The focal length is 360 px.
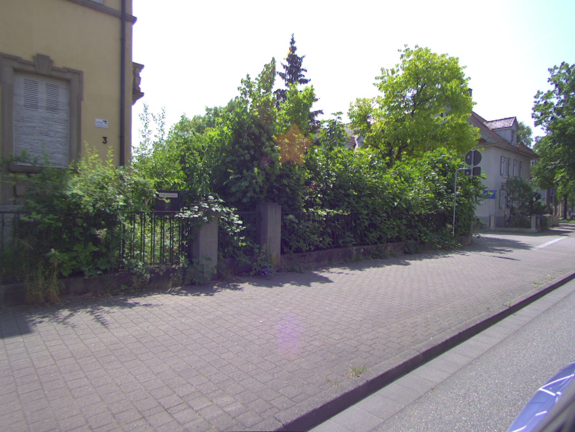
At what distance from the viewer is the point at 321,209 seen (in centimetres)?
944

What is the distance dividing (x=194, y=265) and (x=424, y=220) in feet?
32.3

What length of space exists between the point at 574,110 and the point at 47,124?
38166 millimetres

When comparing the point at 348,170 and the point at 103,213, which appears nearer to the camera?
the point at 103,213

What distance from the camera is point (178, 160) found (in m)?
9.63

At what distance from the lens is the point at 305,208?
923cm

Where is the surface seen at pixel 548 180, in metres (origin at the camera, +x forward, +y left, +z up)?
(41.01, -28.41, 3.75)

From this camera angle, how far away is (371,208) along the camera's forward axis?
10.8 metres

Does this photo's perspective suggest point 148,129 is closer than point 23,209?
No

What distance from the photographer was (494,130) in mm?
31528

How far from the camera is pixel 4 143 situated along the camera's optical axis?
284 inches

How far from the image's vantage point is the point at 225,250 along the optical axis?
7.16 m

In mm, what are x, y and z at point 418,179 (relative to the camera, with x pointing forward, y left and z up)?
(14405, -5148, 1375)

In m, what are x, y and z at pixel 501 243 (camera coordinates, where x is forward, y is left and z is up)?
(17.00, -9.72, -1.21)

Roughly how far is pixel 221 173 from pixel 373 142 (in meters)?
18.8

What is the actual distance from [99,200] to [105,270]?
117cm

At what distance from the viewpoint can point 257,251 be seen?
307 inches

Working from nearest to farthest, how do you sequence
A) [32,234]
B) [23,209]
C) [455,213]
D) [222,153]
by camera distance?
[32,234]
[23,209]
[222,153]
[455,213]

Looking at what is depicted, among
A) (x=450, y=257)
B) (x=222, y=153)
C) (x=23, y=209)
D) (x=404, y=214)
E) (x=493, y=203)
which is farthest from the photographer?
(x=493, y=203)

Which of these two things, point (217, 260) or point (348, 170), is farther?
point (348, 170)

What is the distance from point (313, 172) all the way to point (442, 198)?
7627 mm

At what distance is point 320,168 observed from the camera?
10730 millimetres

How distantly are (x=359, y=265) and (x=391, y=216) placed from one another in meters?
3.28
